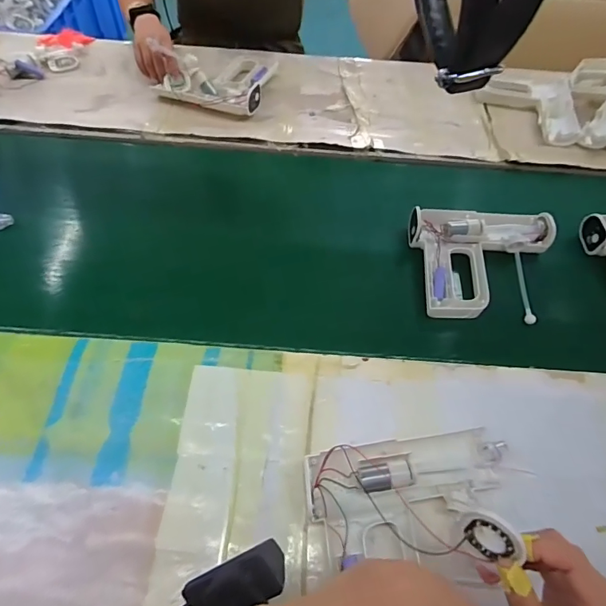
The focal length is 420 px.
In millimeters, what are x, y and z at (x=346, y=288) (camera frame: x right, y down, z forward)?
(84, -28, 804)

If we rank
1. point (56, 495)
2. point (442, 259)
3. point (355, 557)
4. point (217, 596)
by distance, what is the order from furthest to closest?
point (442, 259), point (56, 495), point (355, 557), point (217, 596)

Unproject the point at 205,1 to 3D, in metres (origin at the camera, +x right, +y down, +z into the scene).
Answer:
(-0.223, -0.689, 0.962)

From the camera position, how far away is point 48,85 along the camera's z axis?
846mm

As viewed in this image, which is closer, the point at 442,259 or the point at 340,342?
the point at 442,259

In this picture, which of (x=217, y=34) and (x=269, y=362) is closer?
(x=269, y=362)

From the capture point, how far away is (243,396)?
49.2cm

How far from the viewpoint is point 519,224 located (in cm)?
66.6

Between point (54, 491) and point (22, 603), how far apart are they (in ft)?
0.31

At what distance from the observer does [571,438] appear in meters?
0.50

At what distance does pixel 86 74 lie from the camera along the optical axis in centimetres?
87.3

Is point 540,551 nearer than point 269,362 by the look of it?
Yes

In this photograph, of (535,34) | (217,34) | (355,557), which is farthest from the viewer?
(535,34)

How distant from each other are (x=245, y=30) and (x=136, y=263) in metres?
0.68

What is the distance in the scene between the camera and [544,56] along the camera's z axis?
3.891ft

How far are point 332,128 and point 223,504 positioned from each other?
681 millimetres

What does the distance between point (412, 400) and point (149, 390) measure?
0.31m

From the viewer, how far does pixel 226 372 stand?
50.4cm

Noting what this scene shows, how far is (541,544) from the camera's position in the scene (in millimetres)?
300

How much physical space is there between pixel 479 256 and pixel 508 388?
20.1 centimetres

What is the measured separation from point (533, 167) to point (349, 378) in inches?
21.90

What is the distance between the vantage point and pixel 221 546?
0.41m

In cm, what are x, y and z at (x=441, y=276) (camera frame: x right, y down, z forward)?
(19.7, -3.8, 59.7)
